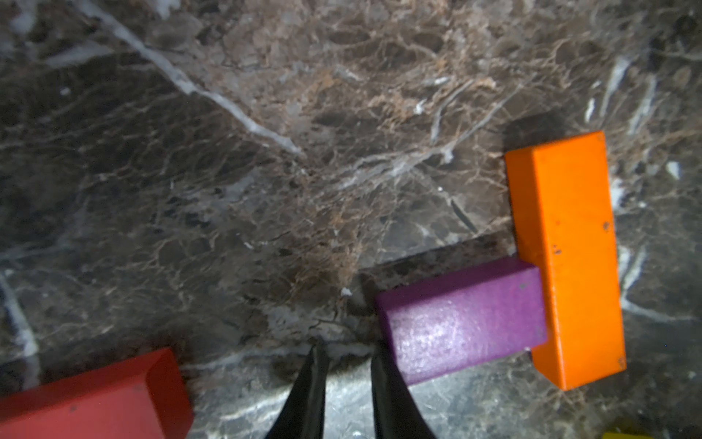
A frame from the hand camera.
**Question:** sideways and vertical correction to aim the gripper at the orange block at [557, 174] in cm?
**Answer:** right by 7.4 / up by 6.1

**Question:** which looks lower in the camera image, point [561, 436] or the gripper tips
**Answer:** point [561, 436]

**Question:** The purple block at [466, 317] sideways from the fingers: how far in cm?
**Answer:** right by 4.3

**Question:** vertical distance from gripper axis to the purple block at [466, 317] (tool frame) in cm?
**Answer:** up by 1.8

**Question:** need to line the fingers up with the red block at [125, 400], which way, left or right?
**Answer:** left

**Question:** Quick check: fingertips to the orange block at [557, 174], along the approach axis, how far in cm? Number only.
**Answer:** 2.0

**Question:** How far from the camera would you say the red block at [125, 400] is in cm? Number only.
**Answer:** 7.5

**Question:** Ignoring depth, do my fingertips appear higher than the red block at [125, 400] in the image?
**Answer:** yes

